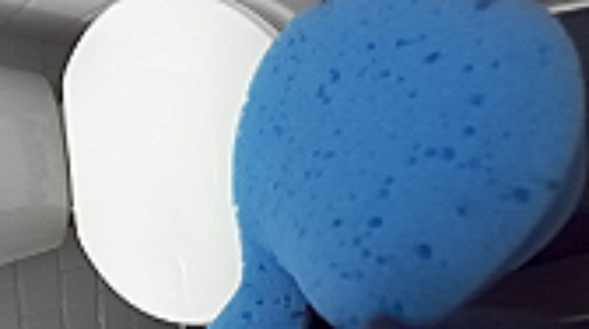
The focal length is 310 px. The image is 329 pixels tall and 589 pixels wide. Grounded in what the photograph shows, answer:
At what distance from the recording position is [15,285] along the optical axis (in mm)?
664

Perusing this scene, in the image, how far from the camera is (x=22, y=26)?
24.12 inches

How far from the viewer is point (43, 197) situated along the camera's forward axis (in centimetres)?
53.2

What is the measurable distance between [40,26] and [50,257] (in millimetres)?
509

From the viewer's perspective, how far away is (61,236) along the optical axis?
1.927ft

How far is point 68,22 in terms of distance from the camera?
609 millimetres

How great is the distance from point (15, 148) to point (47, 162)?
0.048 m

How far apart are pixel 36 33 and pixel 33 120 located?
10.51 inches

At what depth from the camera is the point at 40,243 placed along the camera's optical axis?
0.566m

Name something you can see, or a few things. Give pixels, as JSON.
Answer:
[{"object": "bright blue sponge", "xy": [411, 159]}, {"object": "closed lid", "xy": [149, 159]}]

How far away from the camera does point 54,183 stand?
54.2 cm

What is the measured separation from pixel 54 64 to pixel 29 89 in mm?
200

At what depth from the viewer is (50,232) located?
56.5 cm

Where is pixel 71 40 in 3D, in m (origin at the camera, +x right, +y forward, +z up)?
(-0.479, 0.681, 0.286)

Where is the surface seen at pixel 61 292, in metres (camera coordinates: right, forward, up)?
(-0.541, 0.733, -0.301)
